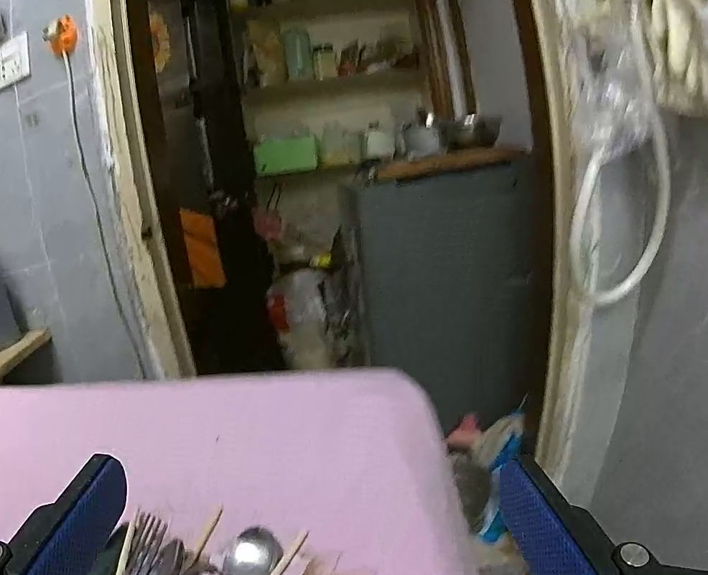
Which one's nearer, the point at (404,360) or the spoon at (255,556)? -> spoon at (255,556)
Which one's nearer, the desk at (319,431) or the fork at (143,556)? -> fork
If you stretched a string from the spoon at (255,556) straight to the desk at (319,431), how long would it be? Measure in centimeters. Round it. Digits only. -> 13
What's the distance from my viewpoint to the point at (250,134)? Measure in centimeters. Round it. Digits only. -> 188
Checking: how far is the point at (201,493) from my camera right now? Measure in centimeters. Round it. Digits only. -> 29
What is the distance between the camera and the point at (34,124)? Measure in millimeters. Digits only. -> 566
